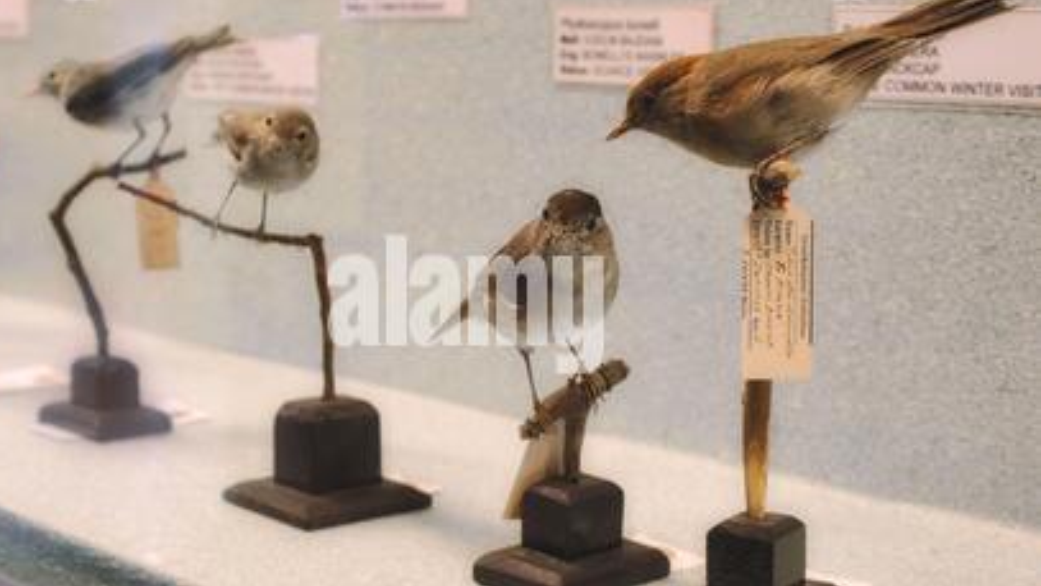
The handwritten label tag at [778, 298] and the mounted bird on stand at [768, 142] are 50 mm apart.
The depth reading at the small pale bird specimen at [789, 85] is 812 mm.
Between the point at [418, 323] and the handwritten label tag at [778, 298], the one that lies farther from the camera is the point at [418, 323].
